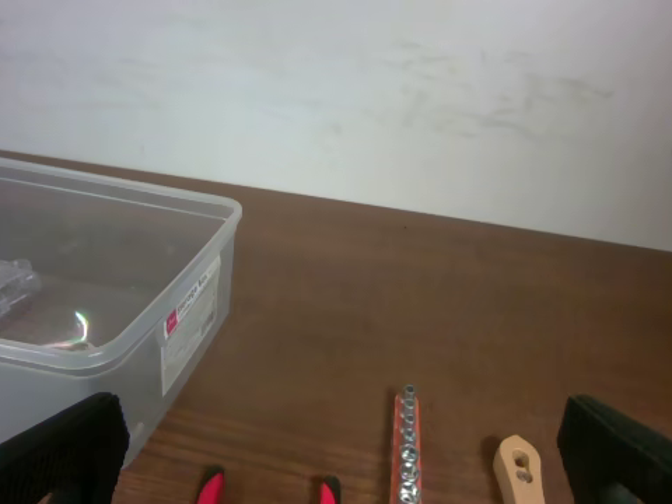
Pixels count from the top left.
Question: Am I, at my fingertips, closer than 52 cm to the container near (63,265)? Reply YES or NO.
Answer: YES

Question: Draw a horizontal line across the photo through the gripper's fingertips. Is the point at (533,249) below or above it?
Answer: above

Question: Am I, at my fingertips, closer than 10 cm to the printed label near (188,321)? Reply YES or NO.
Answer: NO

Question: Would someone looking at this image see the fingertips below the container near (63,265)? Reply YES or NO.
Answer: YES

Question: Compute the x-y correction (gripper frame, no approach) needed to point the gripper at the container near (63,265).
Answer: left 25.0 cm, down 10.8 cm

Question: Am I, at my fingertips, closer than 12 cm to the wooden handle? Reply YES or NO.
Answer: NO

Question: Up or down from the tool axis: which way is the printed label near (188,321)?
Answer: down

